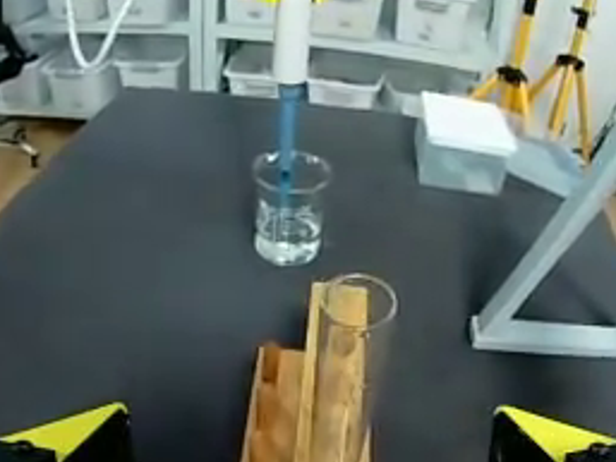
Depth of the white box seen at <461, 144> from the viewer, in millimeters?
536
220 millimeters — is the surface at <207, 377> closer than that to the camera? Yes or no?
No.
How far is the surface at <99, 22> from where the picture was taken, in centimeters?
180.9
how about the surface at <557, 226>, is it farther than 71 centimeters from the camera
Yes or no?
No.
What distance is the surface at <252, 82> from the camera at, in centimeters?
196.5
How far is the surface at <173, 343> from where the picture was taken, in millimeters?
366
